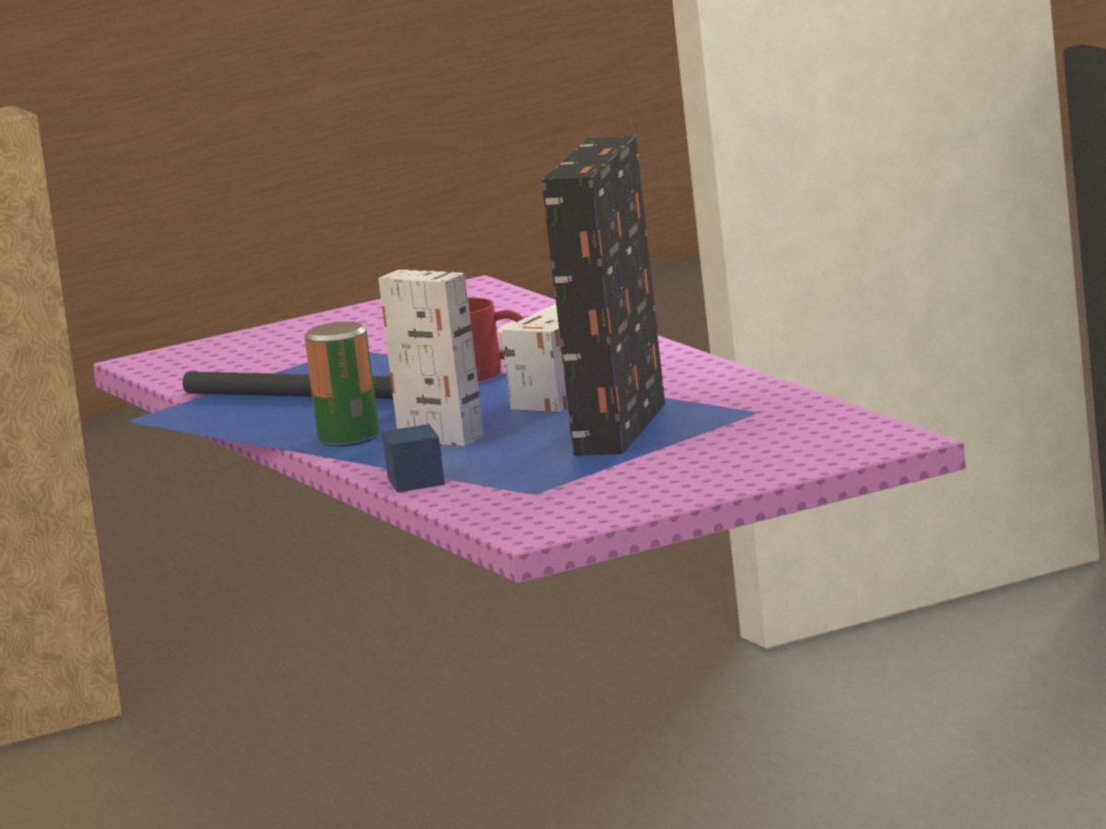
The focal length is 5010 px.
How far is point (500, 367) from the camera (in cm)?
553.0
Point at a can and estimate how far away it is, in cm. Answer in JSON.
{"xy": [342, 383], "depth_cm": 527.9}
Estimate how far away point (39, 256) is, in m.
6.711
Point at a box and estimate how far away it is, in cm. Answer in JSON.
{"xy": [604, 295], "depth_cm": 510.3}
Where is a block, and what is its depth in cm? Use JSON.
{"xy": [413, 458], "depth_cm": 509.5}
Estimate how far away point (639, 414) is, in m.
5.213
